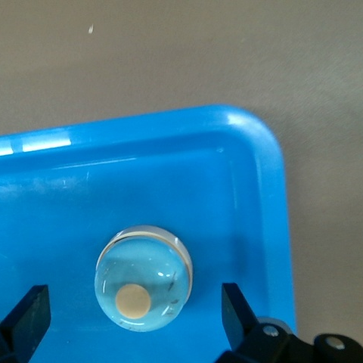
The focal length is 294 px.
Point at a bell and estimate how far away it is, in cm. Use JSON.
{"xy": [142, 278], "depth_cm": 16.7}
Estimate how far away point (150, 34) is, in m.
0.187
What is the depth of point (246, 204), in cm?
17.8
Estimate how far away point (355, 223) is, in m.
0.185
